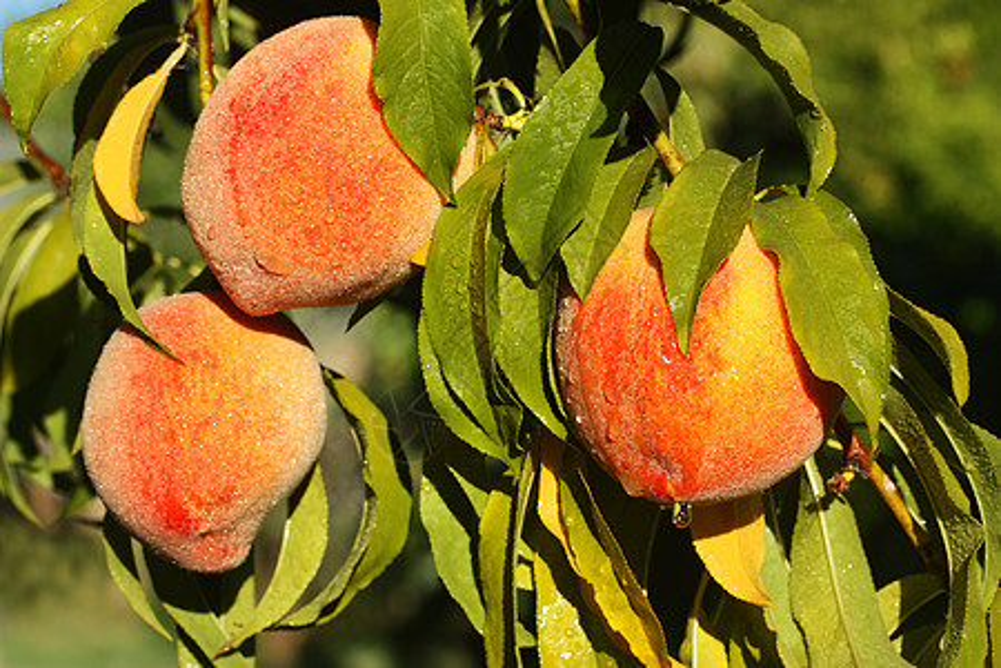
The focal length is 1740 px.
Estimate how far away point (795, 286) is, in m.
0.407
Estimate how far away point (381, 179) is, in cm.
44.1
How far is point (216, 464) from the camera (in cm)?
47.5
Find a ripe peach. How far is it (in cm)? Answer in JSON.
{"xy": [305, 174], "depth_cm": 44.4}
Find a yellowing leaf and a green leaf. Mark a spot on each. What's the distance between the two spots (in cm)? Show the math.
Yellowing leaf: pixel (130, 141), depth ≈ 47.6 cm
Green leaf: pixel (466, 308), depth ≈ 43.1 cm
Difference in the image plane ≈ 10.3 cm
Depth difference = 47.6 − 43.1 = 4.5 cm
Total distance = √(difference in the image plane² + depth difference²) = √(10.3² + 4.5²) = 11.2 cm
